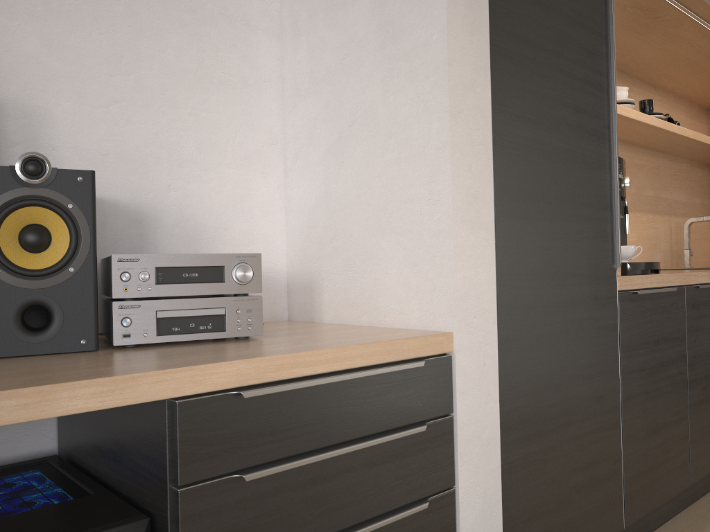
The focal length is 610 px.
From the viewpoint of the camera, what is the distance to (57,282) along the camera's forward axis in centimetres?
108

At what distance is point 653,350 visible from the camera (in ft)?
6.39

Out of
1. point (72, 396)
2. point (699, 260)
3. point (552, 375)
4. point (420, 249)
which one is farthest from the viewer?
point (699, 260)

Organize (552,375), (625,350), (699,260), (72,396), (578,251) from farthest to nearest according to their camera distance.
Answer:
1. (699,260)
2. (625,350)
3. (578,251)
4. (552,375)
5. (72,396)

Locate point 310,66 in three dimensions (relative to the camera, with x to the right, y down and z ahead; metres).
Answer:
(-0.12, -0.53, 1.64)

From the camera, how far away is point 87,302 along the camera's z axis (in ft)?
3.60

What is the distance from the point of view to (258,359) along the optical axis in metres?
0.97

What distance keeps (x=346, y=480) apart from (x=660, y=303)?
4.51ft

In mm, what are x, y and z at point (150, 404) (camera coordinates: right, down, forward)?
(-309, 209, 929)

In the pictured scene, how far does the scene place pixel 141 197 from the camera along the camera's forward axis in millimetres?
1464

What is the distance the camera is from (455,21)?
1.32m

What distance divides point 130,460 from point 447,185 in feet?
2.62

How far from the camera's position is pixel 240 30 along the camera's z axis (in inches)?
65.3

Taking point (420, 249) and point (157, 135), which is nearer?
point (420, 249)

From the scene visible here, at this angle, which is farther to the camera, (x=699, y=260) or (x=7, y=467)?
(x=699, y=260)

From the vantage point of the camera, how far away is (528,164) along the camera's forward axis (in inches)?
58.9

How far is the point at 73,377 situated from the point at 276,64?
3.84 feet

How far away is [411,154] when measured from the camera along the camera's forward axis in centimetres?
138

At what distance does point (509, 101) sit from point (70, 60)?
100 cm

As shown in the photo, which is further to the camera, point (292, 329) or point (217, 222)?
point (217, 222)

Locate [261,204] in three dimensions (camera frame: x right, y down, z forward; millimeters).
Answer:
(-256, -168, 1688)

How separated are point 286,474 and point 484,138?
32.7 inches

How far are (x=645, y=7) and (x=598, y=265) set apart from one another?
4.17 feet
